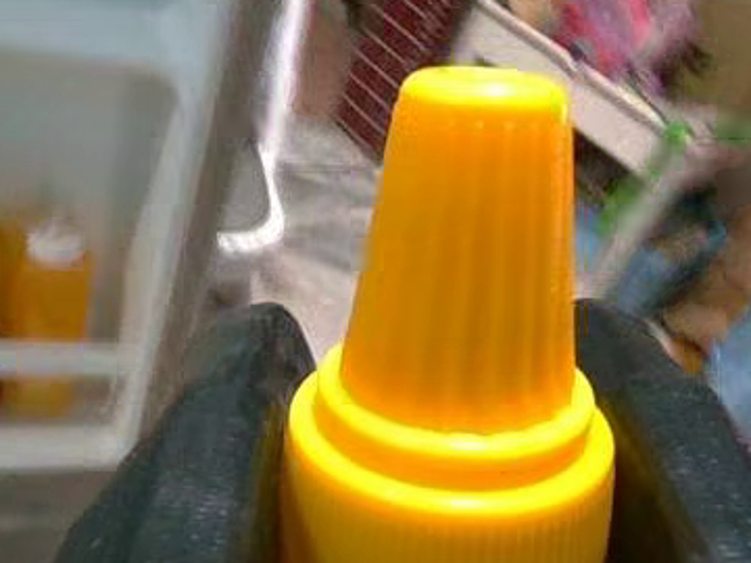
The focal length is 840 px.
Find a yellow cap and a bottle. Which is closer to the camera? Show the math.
Yellow cap: at (445, 486), depth ≈ 6.3 cm
Bottle: at (51, 282), depth ≈ 56.1 cm
Depths: 6.3 < 56.1
Closer: yellow cap
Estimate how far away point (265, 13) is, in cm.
43.8
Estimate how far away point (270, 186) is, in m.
0.749
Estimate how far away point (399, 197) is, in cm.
6.5
